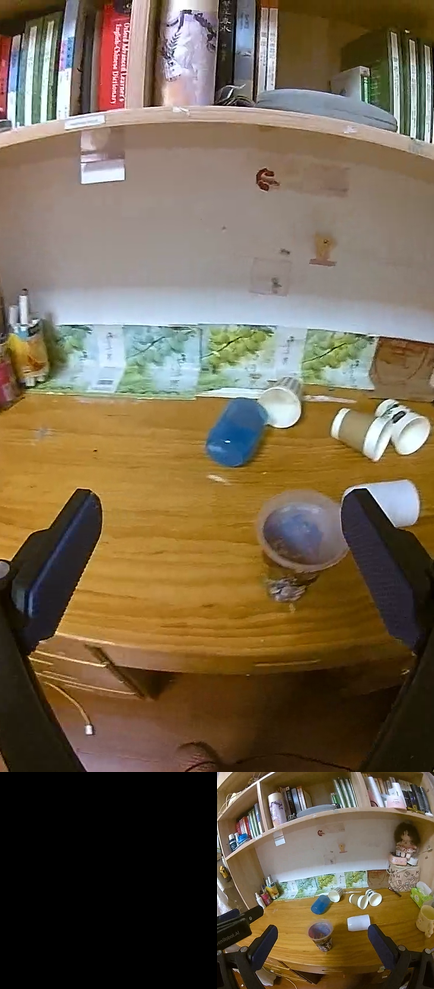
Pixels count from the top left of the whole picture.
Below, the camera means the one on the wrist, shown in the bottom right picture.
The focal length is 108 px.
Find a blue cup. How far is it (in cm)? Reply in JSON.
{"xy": [320, 905], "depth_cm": 55.3}
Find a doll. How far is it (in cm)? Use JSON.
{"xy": [406, 844], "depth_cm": 43.4}
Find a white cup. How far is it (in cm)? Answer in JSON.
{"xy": [358, 922], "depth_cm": 39.7}
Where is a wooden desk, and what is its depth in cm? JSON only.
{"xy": [359, 949], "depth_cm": 34.2}
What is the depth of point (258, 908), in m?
0.149
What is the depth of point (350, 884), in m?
0.745
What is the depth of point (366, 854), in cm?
61.6
